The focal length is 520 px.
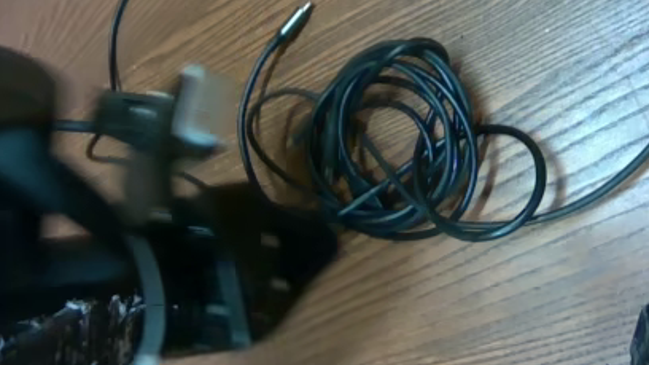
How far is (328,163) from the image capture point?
0.319 metres

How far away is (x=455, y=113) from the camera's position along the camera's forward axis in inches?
10.55

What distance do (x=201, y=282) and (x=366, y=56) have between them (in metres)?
0.156

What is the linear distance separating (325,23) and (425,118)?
0.099 metres

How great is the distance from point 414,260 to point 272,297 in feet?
0.296

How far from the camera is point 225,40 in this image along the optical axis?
392mm

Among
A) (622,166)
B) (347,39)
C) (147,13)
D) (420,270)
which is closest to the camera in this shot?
(622,166)

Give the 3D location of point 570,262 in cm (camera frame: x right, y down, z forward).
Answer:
(12.1, 3.9, 24.5)

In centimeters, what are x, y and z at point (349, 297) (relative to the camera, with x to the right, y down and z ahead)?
(1.6, 7.0, 32.4)

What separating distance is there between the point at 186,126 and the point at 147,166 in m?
0.025

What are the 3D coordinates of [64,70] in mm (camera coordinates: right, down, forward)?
(-252, -110, 525)

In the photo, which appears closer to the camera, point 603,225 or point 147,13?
point 603,225

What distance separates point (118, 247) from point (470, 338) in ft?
0.591

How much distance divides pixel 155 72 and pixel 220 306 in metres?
0.284

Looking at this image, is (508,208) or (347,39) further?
(347,39)

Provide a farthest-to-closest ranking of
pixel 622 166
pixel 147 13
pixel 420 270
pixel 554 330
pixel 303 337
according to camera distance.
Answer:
1. pixel 147 13
2. pixel 303 337
3. pixel 420 270
4. pixel 554 330
5. pixel 622 166

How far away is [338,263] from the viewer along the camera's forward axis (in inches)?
12.95

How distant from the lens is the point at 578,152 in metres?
0.242

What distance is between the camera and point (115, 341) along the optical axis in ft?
0.320

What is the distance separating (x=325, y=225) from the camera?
301 mm

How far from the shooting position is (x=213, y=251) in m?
0.216

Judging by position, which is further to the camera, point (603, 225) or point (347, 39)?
point (347, 39)

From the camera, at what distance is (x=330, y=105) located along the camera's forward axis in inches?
12.30
